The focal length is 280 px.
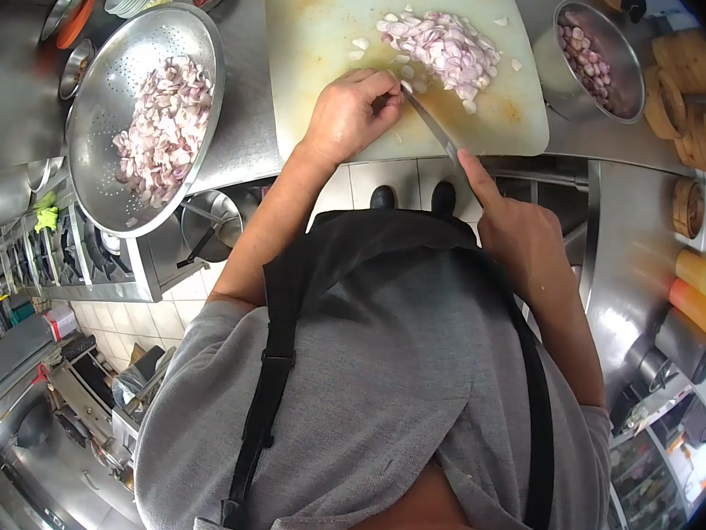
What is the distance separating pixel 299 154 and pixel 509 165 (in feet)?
3.41

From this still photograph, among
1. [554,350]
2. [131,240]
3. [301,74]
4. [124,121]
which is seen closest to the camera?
[554,350]

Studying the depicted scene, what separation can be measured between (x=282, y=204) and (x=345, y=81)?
0.16m

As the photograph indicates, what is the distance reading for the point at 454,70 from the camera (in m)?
0.28

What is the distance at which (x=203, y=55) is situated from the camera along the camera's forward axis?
298mm

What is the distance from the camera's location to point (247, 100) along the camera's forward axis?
1.196 ft

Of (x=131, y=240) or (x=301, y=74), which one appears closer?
(x=301, y=74)

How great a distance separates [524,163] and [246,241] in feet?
3.63

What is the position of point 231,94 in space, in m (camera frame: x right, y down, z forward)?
(-0.197, -0.283, 0.371)

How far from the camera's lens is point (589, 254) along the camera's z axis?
0.40m

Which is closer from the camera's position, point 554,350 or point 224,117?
point 554,350

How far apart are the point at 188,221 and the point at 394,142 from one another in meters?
0.75

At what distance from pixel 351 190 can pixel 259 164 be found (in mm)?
888

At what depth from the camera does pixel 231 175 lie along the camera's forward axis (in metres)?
0.41

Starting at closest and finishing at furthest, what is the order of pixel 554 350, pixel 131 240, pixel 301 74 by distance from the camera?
pixel 554 350
pixel 301 74
pixel 131 240

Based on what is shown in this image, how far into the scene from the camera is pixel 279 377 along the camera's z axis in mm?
165

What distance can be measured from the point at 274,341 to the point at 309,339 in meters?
0.03

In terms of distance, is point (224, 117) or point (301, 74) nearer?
point (301, 74)

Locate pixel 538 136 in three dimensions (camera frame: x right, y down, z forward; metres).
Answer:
(0.273, -0.186, 0.312)

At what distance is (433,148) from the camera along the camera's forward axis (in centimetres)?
33.7

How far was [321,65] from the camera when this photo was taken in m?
0.31

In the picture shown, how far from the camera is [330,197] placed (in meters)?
1.20

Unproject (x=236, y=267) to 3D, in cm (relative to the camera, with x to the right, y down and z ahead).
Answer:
(-13.6, 0.3, 30.9)
